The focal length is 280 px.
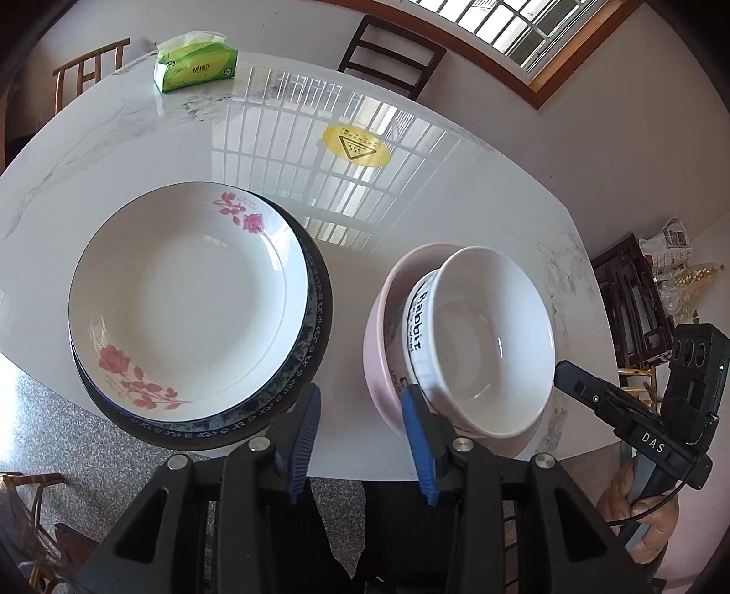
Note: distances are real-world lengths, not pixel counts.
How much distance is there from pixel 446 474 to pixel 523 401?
11.4cm

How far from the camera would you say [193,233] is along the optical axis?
7.01 inches

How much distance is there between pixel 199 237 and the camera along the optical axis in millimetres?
180

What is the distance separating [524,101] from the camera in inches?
31.22

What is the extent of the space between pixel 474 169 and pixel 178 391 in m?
0.55

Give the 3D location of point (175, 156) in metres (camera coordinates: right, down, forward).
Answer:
(-0.199, -0.172, 0.217)

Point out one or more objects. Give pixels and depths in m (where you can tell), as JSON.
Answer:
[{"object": "green tissue pack", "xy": [196, 63]}, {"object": "white rose-pattern plate", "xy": [191, 297], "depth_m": 0.167}, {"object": "pink bowl", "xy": [378, 347], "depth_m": 0.130}, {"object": "yellow warning sticker", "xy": [356, 146], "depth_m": 0.325}, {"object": "dark wooden rack", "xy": [634, 301]}, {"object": "dark blue-rimmed plate", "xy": [315, 329], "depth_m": 0.182}]

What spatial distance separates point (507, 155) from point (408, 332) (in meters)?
1.43

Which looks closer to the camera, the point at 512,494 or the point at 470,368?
the point at 512,494

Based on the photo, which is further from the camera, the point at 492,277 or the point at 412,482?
the point at 412,482

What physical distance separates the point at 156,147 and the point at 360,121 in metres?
0.30

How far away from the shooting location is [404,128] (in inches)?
15.93

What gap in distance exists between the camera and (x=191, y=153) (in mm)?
226

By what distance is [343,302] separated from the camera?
8.97 inches

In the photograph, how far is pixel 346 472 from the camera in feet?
0.58

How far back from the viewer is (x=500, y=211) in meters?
0.41

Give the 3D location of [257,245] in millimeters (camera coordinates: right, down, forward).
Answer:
(-75, -51, 191)

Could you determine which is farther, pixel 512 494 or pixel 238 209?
pixel 238 209
